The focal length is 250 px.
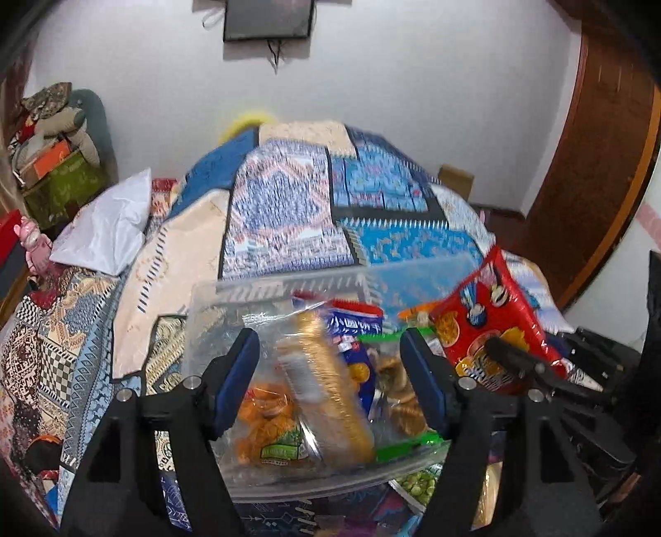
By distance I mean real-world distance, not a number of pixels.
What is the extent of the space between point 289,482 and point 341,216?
379 mm

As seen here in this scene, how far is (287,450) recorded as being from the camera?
5.44 inches

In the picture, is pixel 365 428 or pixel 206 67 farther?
pixel 206 67

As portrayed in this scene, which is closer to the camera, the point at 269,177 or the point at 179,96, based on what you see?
the point at 269,177

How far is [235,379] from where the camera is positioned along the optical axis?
0.081 meters

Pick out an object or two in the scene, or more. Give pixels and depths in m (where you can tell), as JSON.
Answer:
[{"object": "clear plastic bin", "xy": [288, 284]}, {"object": "white bag", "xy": [108, 223]}, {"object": "orange snack bag", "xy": [264, 417], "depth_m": 0.150}, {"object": "blue cookie bag", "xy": [355, 326], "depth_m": 0.201}, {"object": "gold-wrapped biscuit pack", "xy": [330, 388], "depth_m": 0.142}]

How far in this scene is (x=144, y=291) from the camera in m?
0.260

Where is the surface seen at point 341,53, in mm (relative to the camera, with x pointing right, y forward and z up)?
(45, 897, 1019)

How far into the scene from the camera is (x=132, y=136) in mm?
949

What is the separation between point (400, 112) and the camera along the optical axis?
1150 mm

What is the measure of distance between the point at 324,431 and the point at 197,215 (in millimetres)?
346

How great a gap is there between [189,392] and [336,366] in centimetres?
9.8

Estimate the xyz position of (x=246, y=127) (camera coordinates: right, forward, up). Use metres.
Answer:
(-0.436, 1.112, 0.717)

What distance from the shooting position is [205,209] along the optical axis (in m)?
0.355

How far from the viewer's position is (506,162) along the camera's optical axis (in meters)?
1.398

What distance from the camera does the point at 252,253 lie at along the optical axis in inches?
12.69

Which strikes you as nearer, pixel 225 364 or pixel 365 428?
pixel 225 364

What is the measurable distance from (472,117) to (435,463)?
1.671 m
